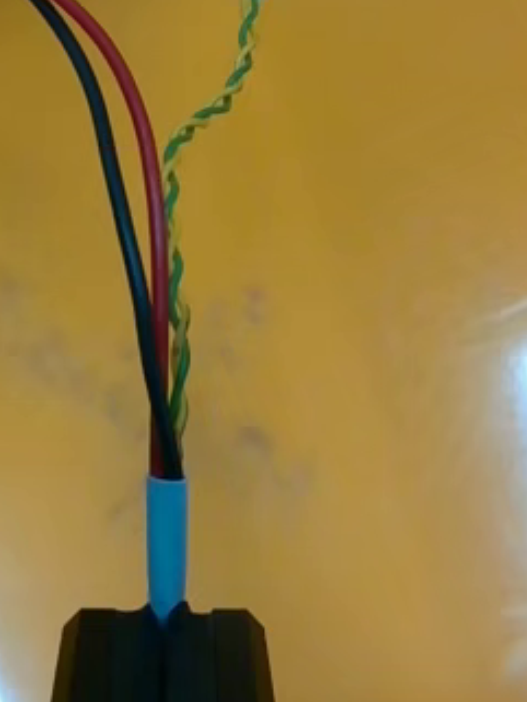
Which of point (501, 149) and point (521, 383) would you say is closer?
point (501, 149)

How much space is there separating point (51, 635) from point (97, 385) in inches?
3.05

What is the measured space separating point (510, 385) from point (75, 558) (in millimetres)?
121

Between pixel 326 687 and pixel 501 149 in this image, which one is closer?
pixel 501 149

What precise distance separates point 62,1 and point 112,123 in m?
0.030

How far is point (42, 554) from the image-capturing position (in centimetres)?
23.9

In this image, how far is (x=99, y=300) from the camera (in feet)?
0.690

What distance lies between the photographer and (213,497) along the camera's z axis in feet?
0.758

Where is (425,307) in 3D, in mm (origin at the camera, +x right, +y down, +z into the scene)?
(38, -11, 211)

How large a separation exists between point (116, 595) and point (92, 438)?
0.047 meters

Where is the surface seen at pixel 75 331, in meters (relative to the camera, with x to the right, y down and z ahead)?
(-0.047, -0.005, 0.214)

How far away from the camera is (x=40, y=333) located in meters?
0.215

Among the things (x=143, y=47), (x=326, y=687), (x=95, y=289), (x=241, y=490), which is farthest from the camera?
(x=326, y=687)

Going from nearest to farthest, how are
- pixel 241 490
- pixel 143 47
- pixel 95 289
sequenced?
pixel 143 47 < pixel 95 289 < pixel 241 490

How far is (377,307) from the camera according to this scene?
0.693 feet

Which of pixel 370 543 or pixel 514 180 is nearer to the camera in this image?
pixel 514 180

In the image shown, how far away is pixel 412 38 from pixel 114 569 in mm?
156

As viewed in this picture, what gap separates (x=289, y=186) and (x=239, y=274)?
0.024 m

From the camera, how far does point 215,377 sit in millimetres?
218

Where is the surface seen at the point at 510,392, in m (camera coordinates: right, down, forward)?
(0.059, 0.009, 0.219)

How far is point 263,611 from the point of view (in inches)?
9.60

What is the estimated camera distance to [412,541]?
235mm

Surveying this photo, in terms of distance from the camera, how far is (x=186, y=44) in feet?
0.617
